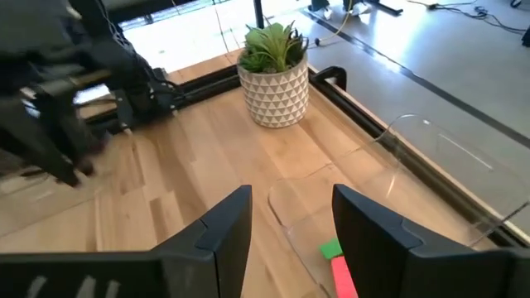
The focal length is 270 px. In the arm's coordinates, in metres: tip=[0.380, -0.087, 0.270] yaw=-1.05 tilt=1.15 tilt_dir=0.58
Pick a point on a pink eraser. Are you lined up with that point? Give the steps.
Pink eraser: pixel (343, 281)
Spot straight below the gripper: below the picture
Offset right in the picture ≈ 0.048 m
Offset up in the picture ≈ 0.059 m
Picture right, in the arm's axes = (cos(yaw), sin(yaw)) = (cos(-1.05), sin(-1.05)) = (0.498, -0.867)
Picture up, in the arm's axes = (-sin(yaw), cos(yaw)) = (0.867, 0.498)
Move = offset right × picture right + offset up × picture up = 0.048 × (0.498, -0.867) + 0.059 × (0.867, 0.498) = (0.075, -0.012) m
Target = tip + move = (0.380, -0.087) + (0.075, -0.012) = (0.455, -0.099) m
Length of the move = √(0.075² + (-0.012)²) = 0.076 m
Lined up (within 0.02 m)? 0.076 ≥ 0.02, so no
